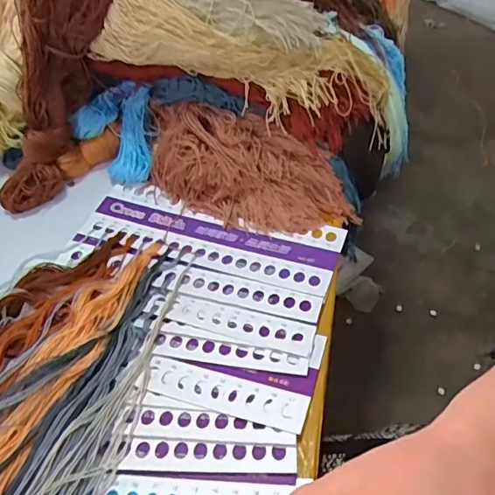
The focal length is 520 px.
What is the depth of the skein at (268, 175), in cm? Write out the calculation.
Endpoints: (151, 175), (360, 220)
Actual size ≈ 20.1 cm
Size in the image = √((360 − 151)² + (220 − 175)²) = 214 px
Distance from the camera = focal length × actual size / size in the image = 520 × 20.1 / 214 = 48.8 cm
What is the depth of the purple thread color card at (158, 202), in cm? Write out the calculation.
Endpoints: (109, 196), (340, 248)
Actual size ≈ 22.7 cm
Size in the image = √((340 − 109)² + (248 − 196)²) = 237 px
Distance from the camera = focal length × actual size / size in the image = 520 × 22.7 / 237 = 49.8 cm
